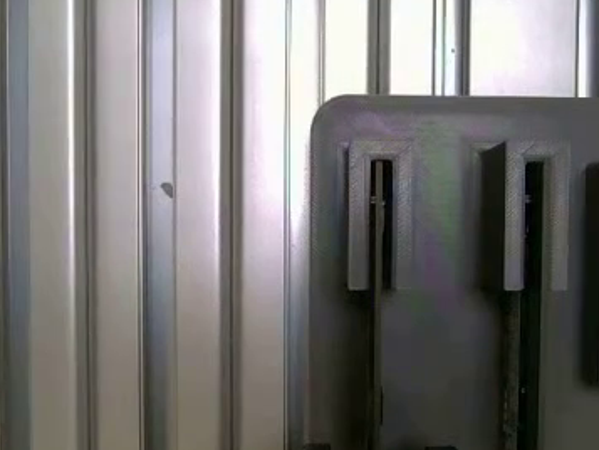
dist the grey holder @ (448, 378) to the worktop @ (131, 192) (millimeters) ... 101
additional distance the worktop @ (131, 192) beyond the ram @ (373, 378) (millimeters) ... 32
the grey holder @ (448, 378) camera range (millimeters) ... 173
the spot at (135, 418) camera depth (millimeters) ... 184
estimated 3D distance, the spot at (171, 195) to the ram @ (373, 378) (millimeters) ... 76
